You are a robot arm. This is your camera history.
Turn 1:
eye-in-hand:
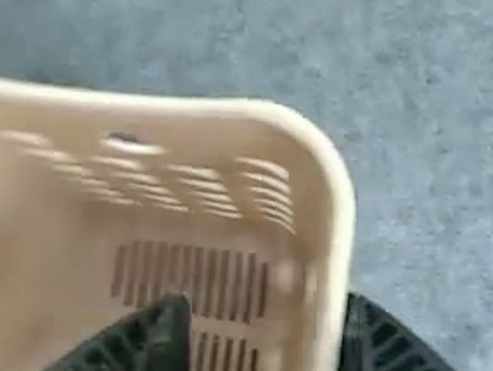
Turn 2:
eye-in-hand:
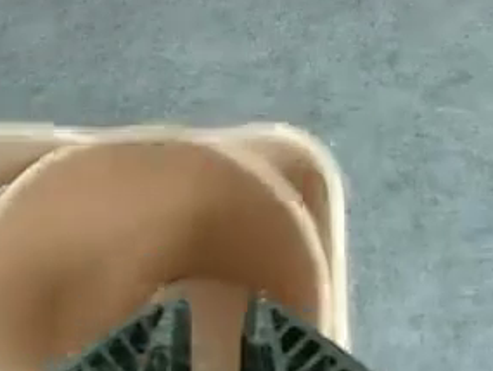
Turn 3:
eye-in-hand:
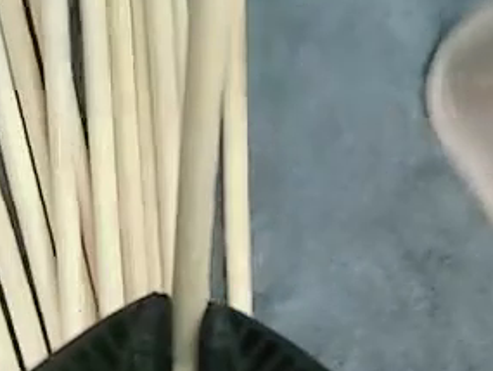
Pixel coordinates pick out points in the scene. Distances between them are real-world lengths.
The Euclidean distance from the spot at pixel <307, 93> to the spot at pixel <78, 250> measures 6.4 cm.
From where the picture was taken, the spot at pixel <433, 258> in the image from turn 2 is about 31.9 cm away.
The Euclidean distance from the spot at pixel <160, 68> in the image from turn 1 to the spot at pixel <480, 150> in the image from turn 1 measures 12.4 cm.
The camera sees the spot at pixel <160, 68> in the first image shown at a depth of 29.6 cm.
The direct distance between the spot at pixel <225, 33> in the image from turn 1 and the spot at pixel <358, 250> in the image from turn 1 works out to 9.7 cm.
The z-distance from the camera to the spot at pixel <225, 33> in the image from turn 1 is 29.9 cm.
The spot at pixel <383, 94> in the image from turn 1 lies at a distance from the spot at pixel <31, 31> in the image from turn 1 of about 13.7 cm.
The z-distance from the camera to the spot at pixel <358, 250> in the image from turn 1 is 28.1 cm.
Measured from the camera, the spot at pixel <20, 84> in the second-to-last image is 36.0 cm away.
